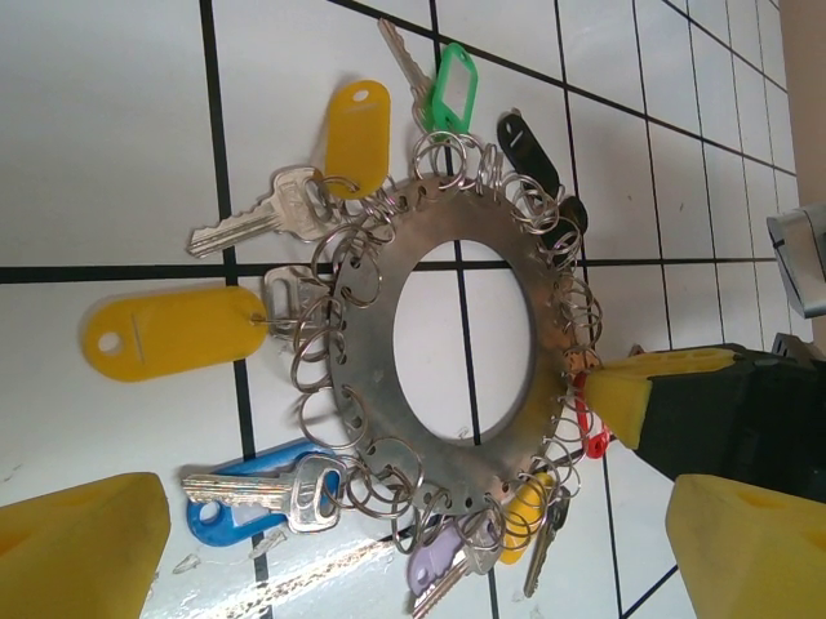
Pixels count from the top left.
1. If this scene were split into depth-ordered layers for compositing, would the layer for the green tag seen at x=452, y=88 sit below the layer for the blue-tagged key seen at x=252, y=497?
Yes
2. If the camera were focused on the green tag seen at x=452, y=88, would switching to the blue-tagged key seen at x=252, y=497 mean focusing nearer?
Yes
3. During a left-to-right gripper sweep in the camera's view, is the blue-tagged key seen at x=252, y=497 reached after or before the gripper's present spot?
Before
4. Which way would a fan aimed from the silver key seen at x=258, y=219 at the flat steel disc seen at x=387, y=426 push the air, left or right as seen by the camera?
Right
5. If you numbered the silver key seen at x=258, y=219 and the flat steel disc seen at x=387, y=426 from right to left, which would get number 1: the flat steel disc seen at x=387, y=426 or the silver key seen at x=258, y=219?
The flat steel disc
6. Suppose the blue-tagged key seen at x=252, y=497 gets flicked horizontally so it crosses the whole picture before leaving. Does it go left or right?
Right
